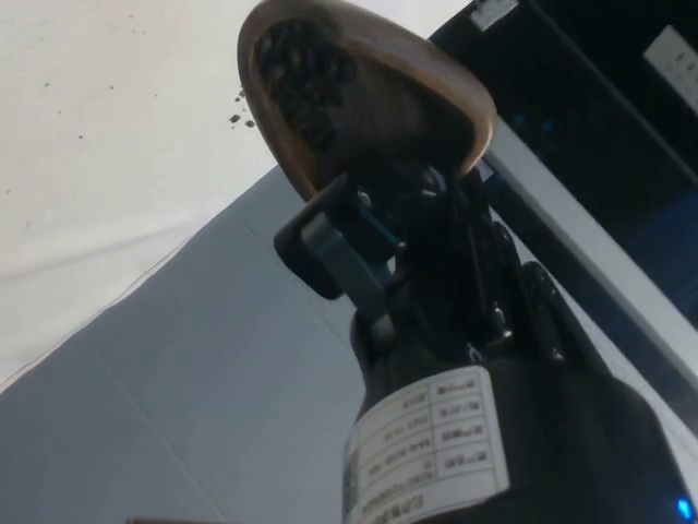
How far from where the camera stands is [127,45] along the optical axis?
16.29 inches

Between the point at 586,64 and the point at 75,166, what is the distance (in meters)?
2.40

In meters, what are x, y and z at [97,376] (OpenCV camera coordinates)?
(-0.505, 0.204, 1.333)

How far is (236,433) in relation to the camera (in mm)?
1339

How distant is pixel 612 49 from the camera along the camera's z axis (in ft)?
7.57

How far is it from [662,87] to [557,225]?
2.568ft

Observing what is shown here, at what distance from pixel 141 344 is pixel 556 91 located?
1.85 metres

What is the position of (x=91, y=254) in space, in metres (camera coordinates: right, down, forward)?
(-0.243, -0.018, 0.623)

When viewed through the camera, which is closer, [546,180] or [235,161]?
[235,161]

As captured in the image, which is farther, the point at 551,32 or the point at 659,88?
the point at 551,32

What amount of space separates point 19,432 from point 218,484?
0.41 metres

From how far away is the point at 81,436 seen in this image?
1.33 m

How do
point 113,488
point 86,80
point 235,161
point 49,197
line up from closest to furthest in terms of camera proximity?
1. point 86,80
2. point 49,197
3. point 235,161
4. point 113,488

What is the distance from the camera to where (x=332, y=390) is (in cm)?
134.2

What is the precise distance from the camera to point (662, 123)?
96.48 inches

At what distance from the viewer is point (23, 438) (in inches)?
52.10

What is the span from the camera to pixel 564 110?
249.5cm

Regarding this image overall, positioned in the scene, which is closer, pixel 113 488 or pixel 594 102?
pixel 113 488

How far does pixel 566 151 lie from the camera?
8.180 ft

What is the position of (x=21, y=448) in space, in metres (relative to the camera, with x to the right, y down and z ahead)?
(-0.651, 0.344, 1.322)

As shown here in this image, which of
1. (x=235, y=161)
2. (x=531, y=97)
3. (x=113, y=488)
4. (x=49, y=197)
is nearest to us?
(x=49, y=197)

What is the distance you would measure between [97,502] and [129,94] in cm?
109.5

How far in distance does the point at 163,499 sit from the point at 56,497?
0.21 metres
